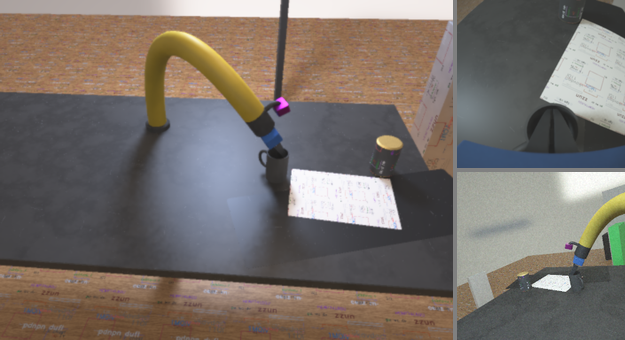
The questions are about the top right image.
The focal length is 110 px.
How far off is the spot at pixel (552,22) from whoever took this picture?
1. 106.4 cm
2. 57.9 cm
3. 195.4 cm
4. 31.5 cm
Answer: 4.
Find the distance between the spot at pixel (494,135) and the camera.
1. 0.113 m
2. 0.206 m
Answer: 2.
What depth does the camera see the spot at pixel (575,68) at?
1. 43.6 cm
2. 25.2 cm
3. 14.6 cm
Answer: 2.
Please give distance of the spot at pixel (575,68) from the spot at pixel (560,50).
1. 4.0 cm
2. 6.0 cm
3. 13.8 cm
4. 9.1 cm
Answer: 2.
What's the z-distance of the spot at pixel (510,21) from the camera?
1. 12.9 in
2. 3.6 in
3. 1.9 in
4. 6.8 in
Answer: 1.
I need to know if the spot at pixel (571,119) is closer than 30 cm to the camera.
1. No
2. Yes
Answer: 2.
